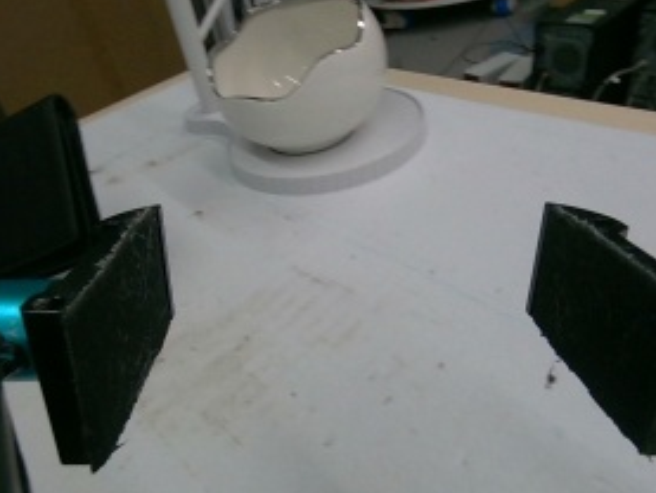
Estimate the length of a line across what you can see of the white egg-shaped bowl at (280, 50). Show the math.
True span ≈ 12.7 cm
Edges: (221, 103), (385, 43)
Span in pixels = √((385 - 221)² + (103 - 43)²) = 175 px
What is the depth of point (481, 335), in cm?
24.9
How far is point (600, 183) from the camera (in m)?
0.324
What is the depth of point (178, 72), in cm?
197.8
